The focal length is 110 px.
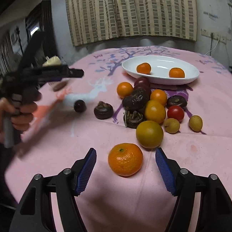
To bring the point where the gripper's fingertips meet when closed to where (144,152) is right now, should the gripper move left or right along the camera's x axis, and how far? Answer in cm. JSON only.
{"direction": "right", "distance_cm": 2.6}

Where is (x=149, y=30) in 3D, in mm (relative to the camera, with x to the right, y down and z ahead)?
(301, -861, 809)

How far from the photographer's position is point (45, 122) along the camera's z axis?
9.39 inches

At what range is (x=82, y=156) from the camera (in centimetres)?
15.7

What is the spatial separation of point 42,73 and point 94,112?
0.122 metres

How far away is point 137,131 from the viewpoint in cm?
14.4

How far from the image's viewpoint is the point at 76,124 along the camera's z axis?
21.3 cm

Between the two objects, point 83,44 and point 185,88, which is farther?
point 83,44

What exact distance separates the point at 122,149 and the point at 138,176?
0.042 meters

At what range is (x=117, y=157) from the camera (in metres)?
0.118

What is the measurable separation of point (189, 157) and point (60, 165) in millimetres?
196

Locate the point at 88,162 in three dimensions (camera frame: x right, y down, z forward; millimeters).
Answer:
(-25, 42, 91)

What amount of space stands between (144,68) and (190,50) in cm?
104.6

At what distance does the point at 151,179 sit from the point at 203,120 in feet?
0.493

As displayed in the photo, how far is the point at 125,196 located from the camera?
103mm

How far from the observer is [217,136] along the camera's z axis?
0.415 ft

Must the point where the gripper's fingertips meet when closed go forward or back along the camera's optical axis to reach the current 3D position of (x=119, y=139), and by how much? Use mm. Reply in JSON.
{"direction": "forward", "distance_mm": 42}

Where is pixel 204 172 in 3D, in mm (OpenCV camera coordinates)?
(116, 75, 96)

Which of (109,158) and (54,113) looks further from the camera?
(54,113)

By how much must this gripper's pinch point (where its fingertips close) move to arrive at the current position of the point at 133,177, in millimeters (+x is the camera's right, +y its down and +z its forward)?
(7, 34, -6)

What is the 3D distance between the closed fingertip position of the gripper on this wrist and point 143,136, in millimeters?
29

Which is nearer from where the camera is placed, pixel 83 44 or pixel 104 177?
pixel 104 177

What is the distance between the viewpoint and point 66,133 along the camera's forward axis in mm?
198

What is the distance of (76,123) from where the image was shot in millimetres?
215

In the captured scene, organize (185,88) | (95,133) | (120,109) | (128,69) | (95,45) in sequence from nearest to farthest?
(95,133) → (120,109) → (185,88) → (128,69) → (95,45)

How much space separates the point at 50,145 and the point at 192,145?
0.249 meters

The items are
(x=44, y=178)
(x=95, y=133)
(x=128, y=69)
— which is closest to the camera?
(x=44, y=178)
